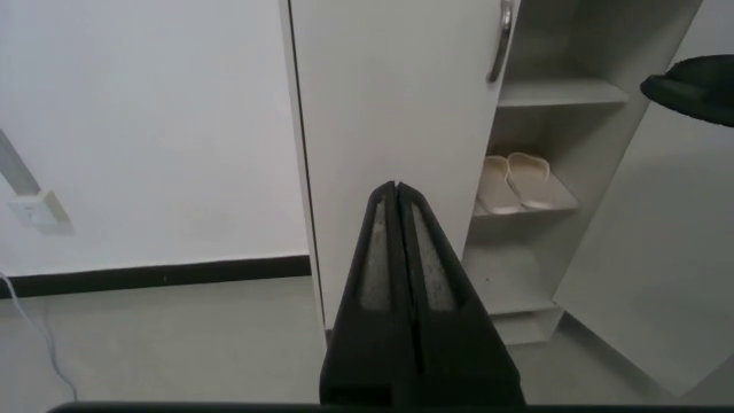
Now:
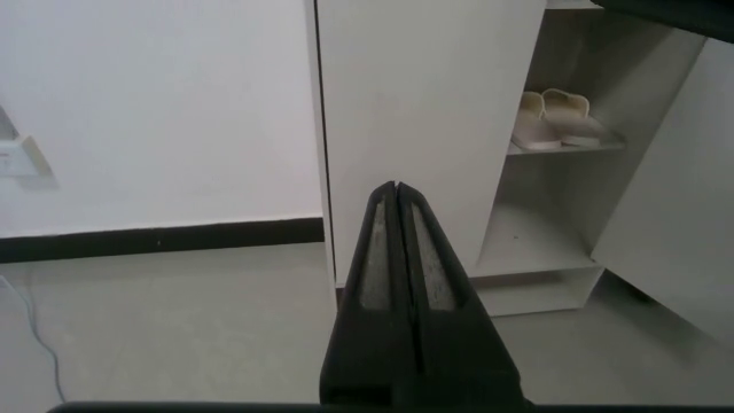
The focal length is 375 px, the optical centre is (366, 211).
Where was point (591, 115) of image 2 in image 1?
[551, 173]
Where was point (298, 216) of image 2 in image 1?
[288, 254]
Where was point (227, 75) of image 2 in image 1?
[228, 138]
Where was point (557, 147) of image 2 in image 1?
[520, 210]
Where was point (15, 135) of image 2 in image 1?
[37, 190]
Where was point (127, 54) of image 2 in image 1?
[139, 123]
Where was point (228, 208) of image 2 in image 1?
[228, 248]
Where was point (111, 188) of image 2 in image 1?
[122, 232]
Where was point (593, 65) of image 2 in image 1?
[555, 130]
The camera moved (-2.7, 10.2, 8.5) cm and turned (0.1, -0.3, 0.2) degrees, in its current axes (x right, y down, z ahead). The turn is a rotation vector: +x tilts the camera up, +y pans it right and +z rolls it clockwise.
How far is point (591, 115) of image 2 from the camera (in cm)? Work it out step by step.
Match in image 1: (551, 173)
Lens distortion: small
Without the rotation = (551, 173) rotated by (-0.1, 0.3, -0.2) degrees = (553, 173)
Parallax in y = 173 - 115 = 58 px
Pixels from centre = 173 - 211 = -38 px
Depth = (focal length × move down - pixels from centre × move ahead) / parallax = (375 × 10.2 - (-38) × 8.5) / 58 = (3825 - (-323)) / 58 = 4148 / 58 = 71.5 cm
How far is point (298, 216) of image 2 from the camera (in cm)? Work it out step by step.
Match in image 1: (288, 254)
Lens distortion: small
Without the rotation = (288, 254) rotated by (-0.1, 0.3, -0.2) degrees = (290, 255)
Parallax in y = 255 - 216 = 39 px
Pixels from centre = 255 - 211 = 44 px
Depth = (focal length × move down - pixels from centre × move ahead) / parallax = (375 × 10.2 - 44 × 8.5) / 39 = (3825 - 374) / 39 = 3451 / 39 = 88.5 cm
